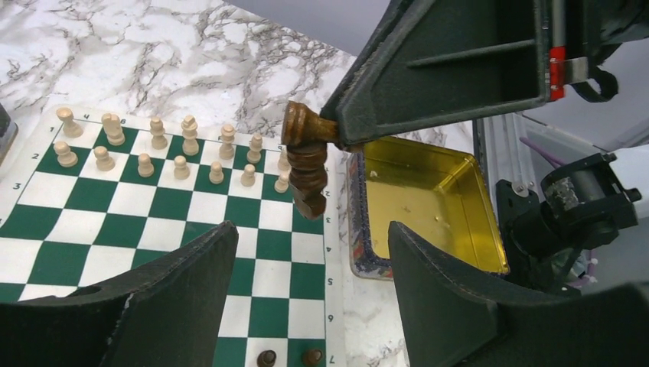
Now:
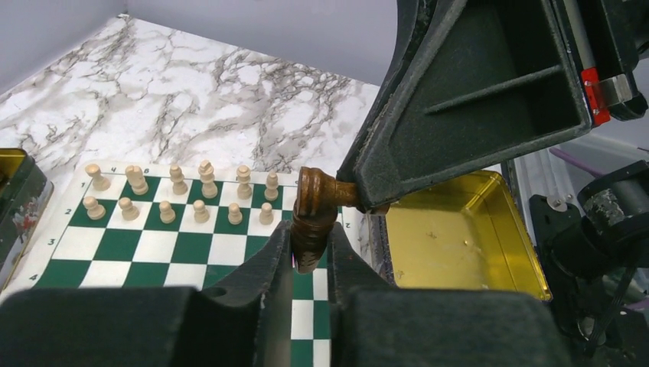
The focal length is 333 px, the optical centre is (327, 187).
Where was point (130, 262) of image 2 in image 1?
[105, 213]
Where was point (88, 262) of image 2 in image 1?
[59, 210]
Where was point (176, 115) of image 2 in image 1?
[156, 66]
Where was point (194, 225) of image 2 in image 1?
[174, 181]
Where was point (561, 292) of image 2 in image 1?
[516, 268]
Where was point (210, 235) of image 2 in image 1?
[189, 193]
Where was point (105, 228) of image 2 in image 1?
[78, 176]
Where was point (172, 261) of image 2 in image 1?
[150, 215]
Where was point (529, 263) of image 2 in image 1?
[492, 240]
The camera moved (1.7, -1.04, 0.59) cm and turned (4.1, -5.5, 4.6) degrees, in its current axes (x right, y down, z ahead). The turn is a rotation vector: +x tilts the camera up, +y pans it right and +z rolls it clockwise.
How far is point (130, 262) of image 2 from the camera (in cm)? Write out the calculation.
Match in image 1: (105, 213)
Lens distortion: small
With the camera's turn undone = (105, 213) rotated by (-4.1, 5.5, -4.6) degrees = (150, 251)
Shift in x = 150 - 130 = 20 px
Pixels from centre = 150 - 327 = -177 px
Depth = (focal length * move right - pixels from centre * move ahead) / shift = (333 * 1.7 - (-177) * 0.59) / 20 = (566.1 - (-104.43)) / 20 = 670.53 / 20 = 33.5 cm
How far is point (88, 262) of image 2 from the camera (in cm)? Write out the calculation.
Match in image 1: (59, 210)
Lens distortion: small
With the camera's turn undone = (59, 210) rotated by (-4.1, 5.5, -4.6) degrees = (109, 251)
Shift in x = 109 - 88 = 21 px
Pixels from centre = 109 - 327 = -218 px
Depth = (focal length * move right - pixels from centre * move ahead) / shift = (333 * 1.7 - (-218) * 0.59) / 21 = (566.1 - (-128.62)) / 21 = 694.72 / 21 = 33.1 cm
